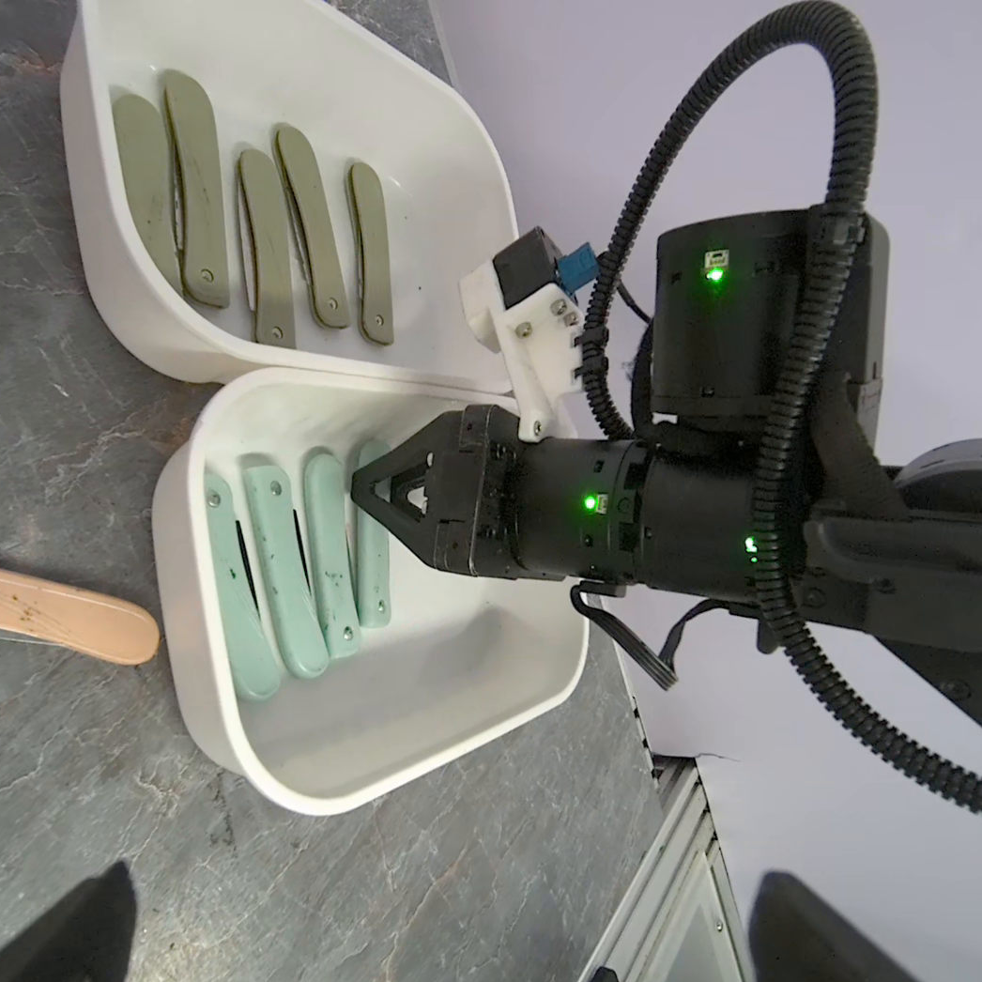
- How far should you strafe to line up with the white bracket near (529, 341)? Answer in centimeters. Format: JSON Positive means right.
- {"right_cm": 4.2}
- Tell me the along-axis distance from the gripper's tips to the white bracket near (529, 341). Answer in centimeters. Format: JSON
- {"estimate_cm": 18.9}
